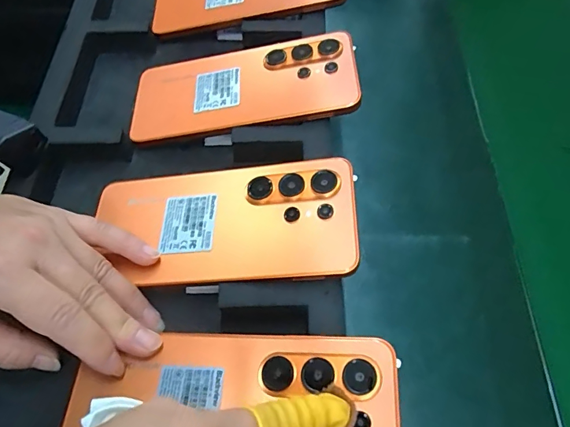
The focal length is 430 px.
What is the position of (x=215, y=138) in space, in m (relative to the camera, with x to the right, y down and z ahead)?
(-0.052, -0.056, 0.316)

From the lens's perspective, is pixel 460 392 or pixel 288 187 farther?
pixel 460 392

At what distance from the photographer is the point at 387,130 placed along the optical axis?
0.420m

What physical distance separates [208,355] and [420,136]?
0.986 ft

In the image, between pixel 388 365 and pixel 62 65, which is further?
pixel 62 65

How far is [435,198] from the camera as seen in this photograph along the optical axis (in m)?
0.383

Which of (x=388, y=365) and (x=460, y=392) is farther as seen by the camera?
(x=460, y=392)

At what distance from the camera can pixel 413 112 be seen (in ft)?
1.422

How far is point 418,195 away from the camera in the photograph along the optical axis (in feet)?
1.263

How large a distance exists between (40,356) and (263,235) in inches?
5.39

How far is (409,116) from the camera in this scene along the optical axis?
431mm

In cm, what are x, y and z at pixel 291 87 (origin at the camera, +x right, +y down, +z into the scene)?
(0.4, -9.2, 31.0)

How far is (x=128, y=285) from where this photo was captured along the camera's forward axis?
0.807 ft

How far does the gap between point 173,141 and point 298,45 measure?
4.67 inches

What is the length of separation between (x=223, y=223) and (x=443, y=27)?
383mm

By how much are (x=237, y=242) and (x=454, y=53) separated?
13.88 inches

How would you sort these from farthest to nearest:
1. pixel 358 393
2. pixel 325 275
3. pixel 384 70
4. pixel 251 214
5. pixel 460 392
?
1. pixel 384 70
2. pixel 460 392
3. pixel 251 214
4. pixel 325 275
5. pixel 358 393

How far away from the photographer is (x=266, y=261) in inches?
9.54

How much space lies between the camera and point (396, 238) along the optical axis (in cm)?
35.9

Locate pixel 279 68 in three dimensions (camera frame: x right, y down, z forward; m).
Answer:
(-0.004, -0.108, 0.317)

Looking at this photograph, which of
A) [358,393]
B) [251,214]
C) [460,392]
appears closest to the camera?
[358,393]

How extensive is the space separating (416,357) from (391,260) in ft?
0.250

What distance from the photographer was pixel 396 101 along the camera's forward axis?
1.438 feet
